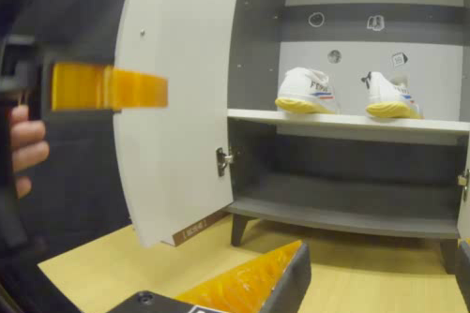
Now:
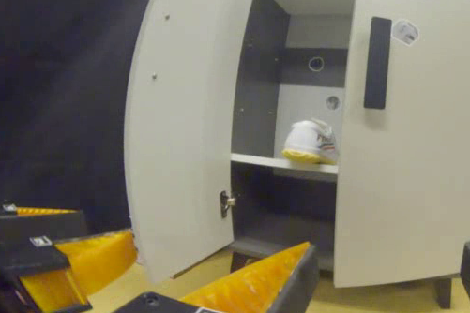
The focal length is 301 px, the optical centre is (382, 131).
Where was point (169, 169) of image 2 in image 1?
[161, 126]
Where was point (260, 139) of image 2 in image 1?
[259, 94]
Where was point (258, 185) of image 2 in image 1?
[259, 142]
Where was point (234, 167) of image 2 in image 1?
[231, 123]
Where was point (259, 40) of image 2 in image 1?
out of view
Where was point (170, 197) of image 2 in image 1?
[162, 155]
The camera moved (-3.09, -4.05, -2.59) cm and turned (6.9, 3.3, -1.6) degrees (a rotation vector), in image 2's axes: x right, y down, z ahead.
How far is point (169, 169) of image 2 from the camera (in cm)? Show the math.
Same point in image 1: (161, 126)
Lens distortion: too large to triangulate
Estimated depth ≈ 36.7 cm
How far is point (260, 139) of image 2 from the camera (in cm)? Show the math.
Same point in image 1: (259, 94)
Lens distortion: too large to triangulate
Estimated depth ≈ 71.7 cm
